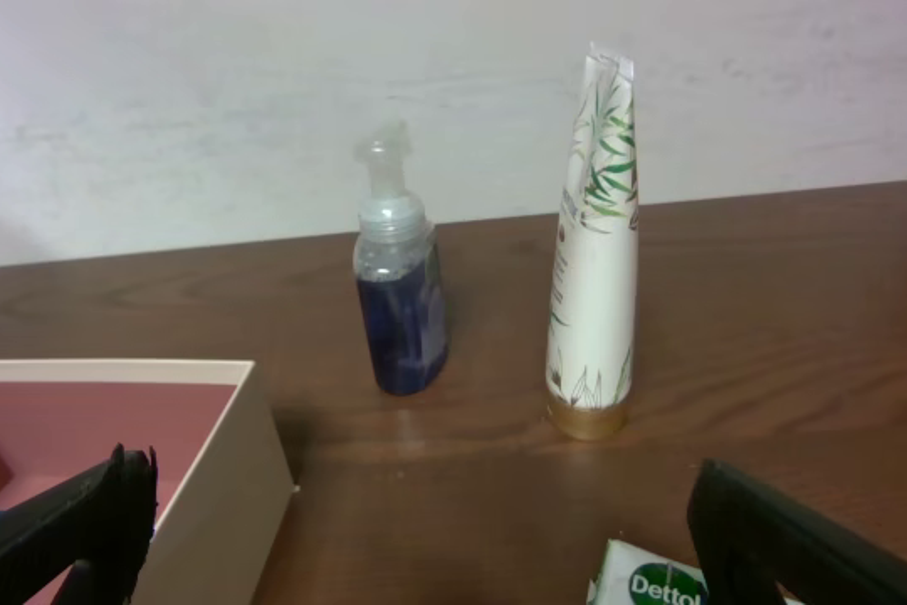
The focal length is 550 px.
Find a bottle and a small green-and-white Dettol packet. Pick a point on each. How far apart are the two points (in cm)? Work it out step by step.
Bottle: pixel (397, 261), depth ~ 32.6 cm
Small green-and-white Dettol packet: pixel (644, 578), depth ~ 21.6 cm
Difference in the image plane ~ 17.0 cm
Depth difference = 32.6 - 21.6 = 11.0 cm
Distance = sqrt(difference in the image plane**2 + depth difference**2) = sqrt(17.0**2 + 11.0**2) = 20.2 cm
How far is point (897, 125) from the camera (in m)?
0.547
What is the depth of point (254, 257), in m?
0.582
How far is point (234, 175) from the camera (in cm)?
56.7
